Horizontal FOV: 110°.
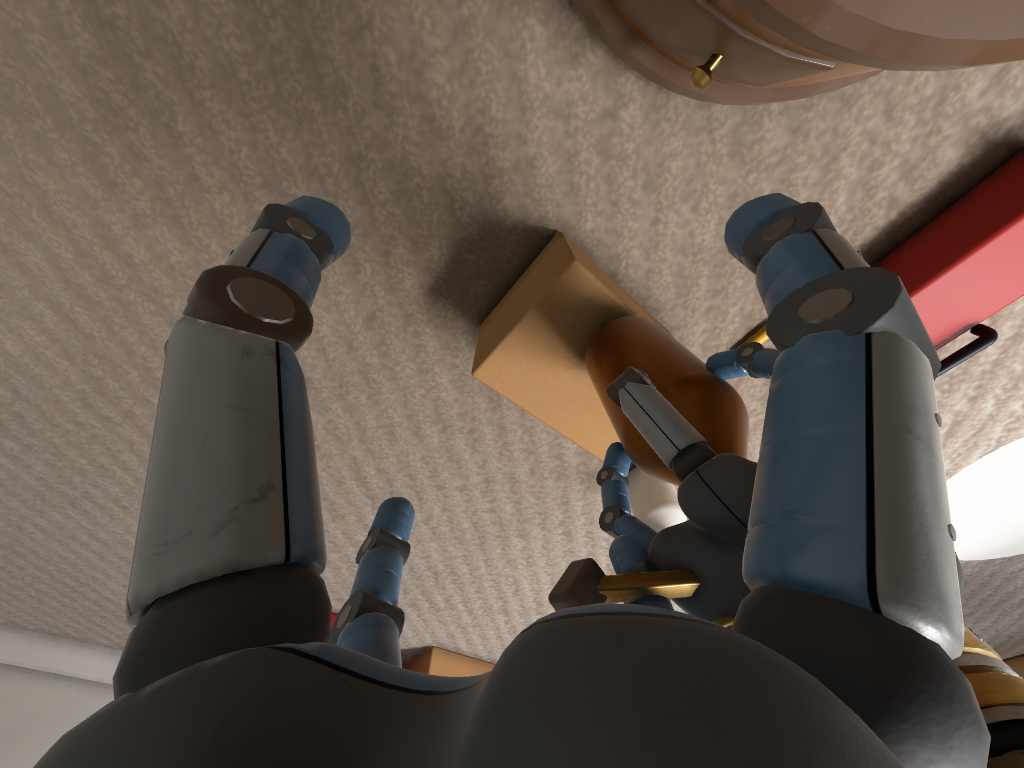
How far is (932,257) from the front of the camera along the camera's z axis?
48.9 centimetres

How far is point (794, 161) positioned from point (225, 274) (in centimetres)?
65.6

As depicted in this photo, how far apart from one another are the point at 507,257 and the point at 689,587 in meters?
0.490

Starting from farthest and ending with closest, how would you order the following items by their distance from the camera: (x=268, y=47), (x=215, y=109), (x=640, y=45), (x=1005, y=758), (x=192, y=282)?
(x=192, y=282) → (x=215, y=109) → (x=268, y=47) → (x=640, y=45) → (x=1005, y=758)

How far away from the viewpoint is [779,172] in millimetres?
487

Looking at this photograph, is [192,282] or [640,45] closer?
[640,45]

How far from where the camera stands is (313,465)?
2.57 inches

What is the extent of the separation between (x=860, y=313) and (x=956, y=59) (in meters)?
0.321

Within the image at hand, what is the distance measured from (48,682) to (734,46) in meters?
2.470

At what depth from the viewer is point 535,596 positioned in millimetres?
1124

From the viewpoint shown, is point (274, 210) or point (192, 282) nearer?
point (274, 210)

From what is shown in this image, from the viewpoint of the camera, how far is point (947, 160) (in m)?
0.477

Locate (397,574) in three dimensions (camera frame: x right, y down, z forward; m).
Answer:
(-0.054, 0.090, 0.170)

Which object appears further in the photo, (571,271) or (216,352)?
(571,271)

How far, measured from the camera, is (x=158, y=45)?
1.380 feet

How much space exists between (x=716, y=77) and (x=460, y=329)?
45.0 centimetres

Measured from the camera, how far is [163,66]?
1.414ft

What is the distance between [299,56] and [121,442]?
857mm

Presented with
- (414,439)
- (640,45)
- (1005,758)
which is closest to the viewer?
(1005,758)

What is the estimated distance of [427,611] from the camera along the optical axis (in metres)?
1.184

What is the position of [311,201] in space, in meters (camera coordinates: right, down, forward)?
(-0.068, -0.062, 0.121)

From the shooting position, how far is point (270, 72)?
0.433m

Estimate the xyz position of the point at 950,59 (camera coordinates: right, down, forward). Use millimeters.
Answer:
(269, -199, 220)
